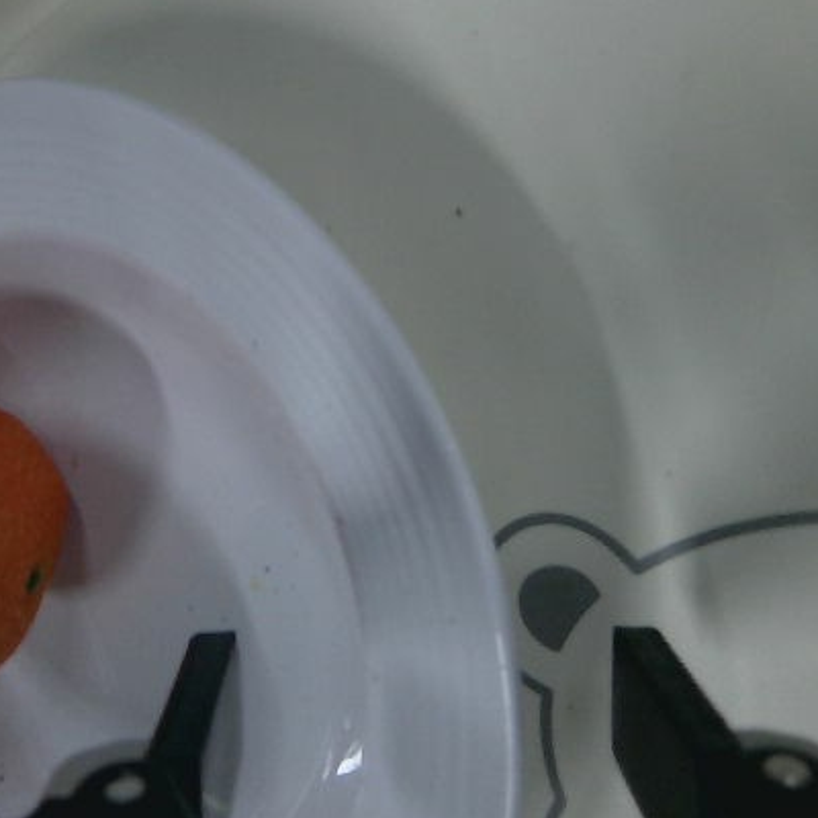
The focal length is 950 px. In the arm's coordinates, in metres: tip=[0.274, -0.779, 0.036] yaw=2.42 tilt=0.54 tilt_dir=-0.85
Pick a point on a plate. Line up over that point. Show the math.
Plate: pixel (46, 250)
Where the gripper would land: (464, 642)
Offset right in the picture ≈ -0.089 m
Offset up in the picture ≈ 0.075 m
Picture right, in the arm's axes = (cos(yaw), sin(yaw)) = (cos(2.42), sin(2.42)) = (-0.751, 0.661)
Picture up, in the arm's axes = (-sin(yaw), cos(yaw)) = (-0.661, -0.751)
Move = offset right * picture right + offset up * picture up = -0.089 * (-0.751, 0.661) + 0.075 * (-0.661, -0.751) = (0.017, -0.115) m
Target = tip + move = (0.274, -0.779) + (0.017, -0.115) = (0.291, -0.894) m
Length of the move = sqrt(0.017^2 + (-0.115)^2) = 0.116 m
Lined up to begin with (within 0.02 m)? 0.116 >= 0.02, so no
